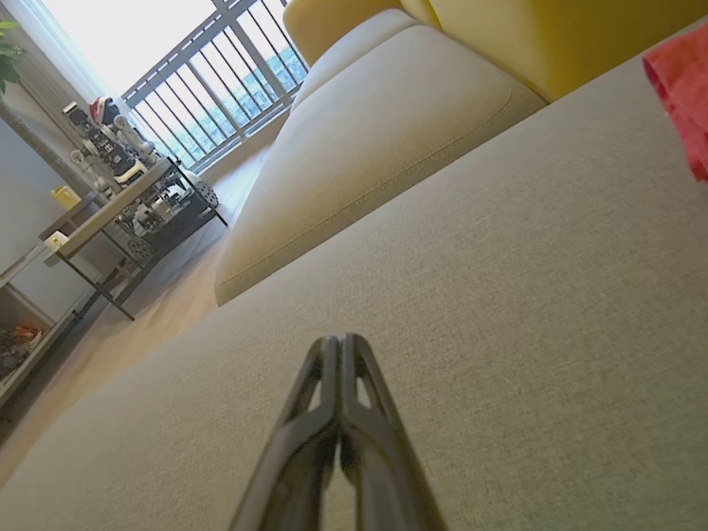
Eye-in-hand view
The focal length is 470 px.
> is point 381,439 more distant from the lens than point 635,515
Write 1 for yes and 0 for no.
0
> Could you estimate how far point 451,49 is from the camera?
90.3 cm.
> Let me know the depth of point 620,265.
21.7 cm.
